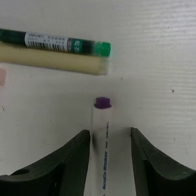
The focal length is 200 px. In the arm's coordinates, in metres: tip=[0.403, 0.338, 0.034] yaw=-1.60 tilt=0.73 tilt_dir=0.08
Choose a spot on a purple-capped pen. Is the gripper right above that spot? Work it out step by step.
Purple-capped pen: pixel (101, 121)
Spot straight below the gripper: (110, 132)
Error right in the image: about -0.006 m
Error up in the image: about 0.009 m
Image right, in the arm's axes = (cos(yaw), sin(yaw)) = (cos(-1.60), sin(-1.60)) = (-0.029, -1.000)
Image up, in the arm's axes = (-sin(yaw), cos(yaw)) = (1.000, -0.029)
Move = error right * image right + error up * image up = -0.006 * (-0.029, -1.000) + 0.009 * (1.000, -0.029) = (0.009, 0.006) m
Goal = tip + move = (0.403, 0.338) + (0.009, 0.006) = (0.412, 0.344) m
Distance to move = sqrt(0.009^2 + 0.006^2) = 0.011 m
Lined up (within 0.02 m)? 0.011 < 0.02, so yes
